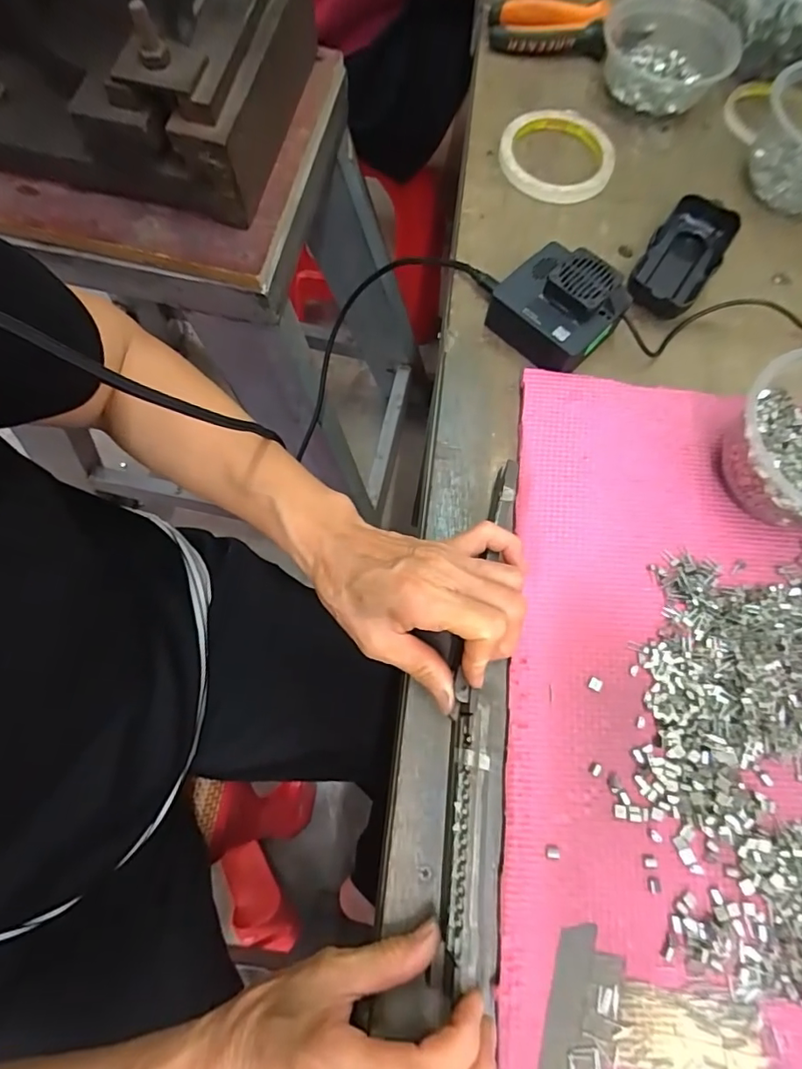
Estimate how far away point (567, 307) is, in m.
0.355
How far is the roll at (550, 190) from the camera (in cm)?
44.6
